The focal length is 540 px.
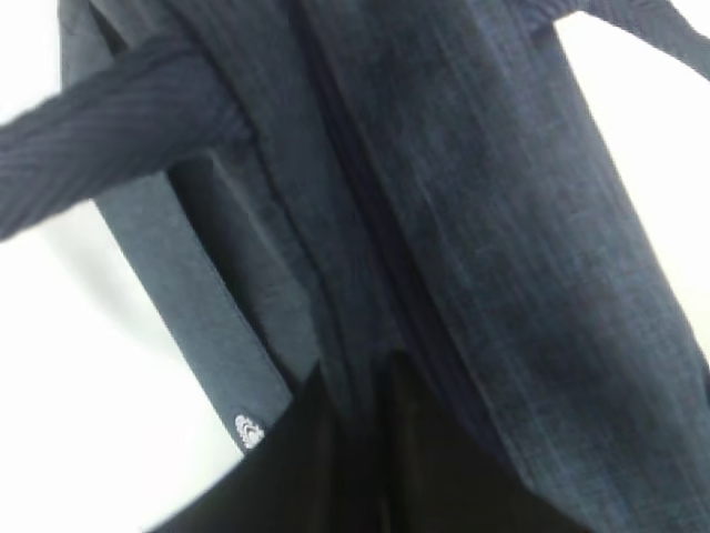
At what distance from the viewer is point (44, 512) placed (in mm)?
250

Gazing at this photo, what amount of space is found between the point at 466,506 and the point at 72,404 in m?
0.236

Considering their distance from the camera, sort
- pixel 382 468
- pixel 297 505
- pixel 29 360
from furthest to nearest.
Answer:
pixel 29 360
pixel 382 468
pixel 297 505

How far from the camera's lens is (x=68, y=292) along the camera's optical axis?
0.248m

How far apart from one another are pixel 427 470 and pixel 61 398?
0.752 feet

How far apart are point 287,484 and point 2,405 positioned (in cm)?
23.1

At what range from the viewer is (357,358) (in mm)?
93

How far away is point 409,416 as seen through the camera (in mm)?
89

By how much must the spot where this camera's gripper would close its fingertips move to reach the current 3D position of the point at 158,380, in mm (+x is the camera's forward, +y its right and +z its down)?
(139, -96, 26)

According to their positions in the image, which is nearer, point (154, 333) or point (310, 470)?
point (310, 470)

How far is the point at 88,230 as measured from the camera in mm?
248

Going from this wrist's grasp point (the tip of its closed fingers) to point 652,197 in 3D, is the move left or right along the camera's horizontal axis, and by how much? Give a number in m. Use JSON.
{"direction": "right", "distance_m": 0.162}

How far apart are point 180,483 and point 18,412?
7.9 cm

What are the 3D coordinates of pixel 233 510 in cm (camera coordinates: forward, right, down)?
(6.5, -1.4, 3.1)

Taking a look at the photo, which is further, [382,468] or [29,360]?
[29,360]

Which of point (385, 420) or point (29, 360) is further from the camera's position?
point (29, 360)

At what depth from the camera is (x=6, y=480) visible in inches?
9.68

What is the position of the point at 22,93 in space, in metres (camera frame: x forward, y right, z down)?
(0.238, -0.144, -0.067)

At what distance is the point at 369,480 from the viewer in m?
0.091

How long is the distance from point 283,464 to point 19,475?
9.17 inches

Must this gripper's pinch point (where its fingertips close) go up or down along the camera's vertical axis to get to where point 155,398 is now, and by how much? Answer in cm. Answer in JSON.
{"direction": "down", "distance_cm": 3.5}

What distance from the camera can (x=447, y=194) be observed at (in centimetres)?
11.0

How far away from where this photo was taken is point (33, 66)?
0.239m

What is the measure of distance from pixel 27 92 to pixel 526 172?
0.226 meters

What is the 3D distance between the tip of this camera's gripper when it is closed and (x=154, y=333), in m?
0.168

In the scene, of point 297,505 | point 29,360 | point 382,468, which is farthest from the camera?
point 29,360

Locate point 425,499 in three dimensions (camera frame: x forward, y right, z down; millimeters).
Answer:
(68, 9, 31)
